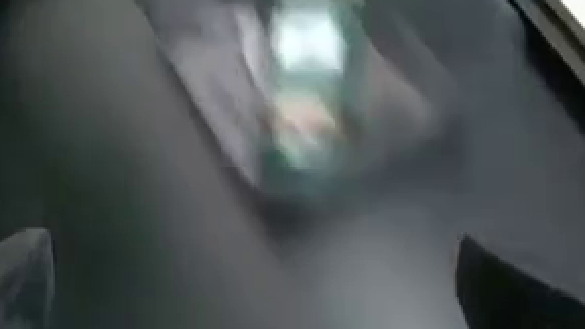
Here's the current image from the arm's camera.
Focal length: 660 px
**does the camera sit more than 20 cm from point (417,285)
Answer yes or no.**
Yes.

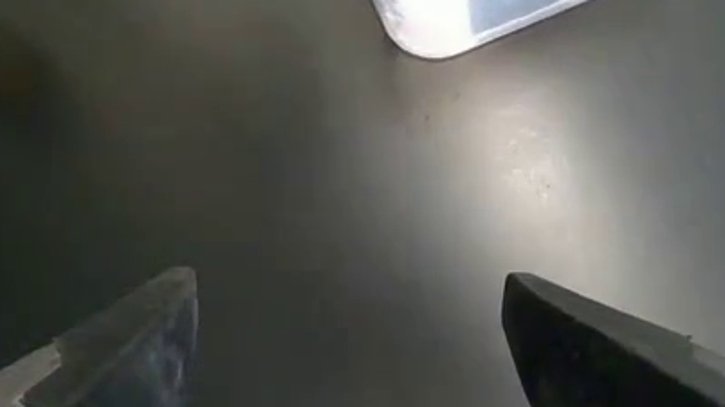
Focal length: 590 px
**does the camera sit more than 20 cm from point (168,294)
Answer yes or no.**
No.

